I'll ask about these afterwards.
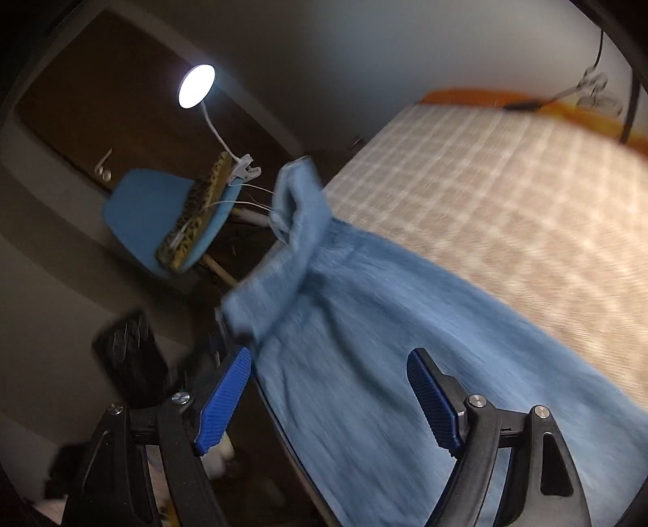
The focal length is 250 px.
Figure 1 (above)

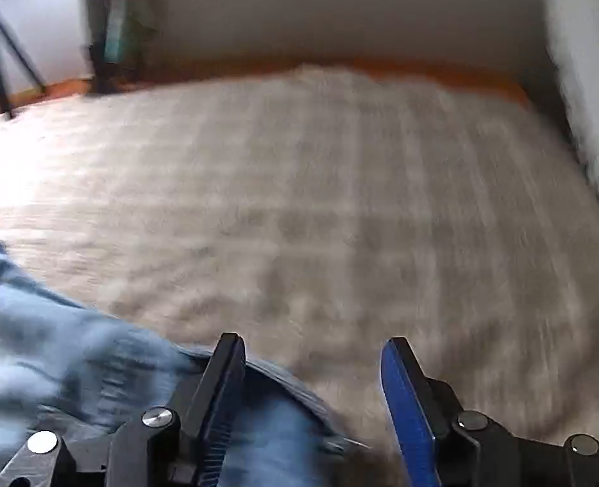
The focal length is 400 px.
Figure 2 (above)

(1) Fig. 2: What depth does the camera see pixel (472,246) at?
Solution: I'd say 242 mm.
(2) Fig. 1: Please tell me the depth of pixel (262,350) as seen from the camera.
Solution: Around 305 mm.
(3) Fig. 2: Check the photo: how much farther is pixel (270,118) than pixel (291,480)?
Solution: Pixel (270,118) sits 226 mm further back.
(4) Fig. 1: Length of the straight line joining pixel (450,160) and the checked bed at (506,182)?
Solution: About 91 mm, straight-line.
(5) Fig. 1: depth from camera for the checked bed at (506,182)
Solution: About 208 mm.
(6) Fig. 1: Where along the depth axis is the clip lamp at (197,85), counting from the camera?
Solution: Close to 325 mm.
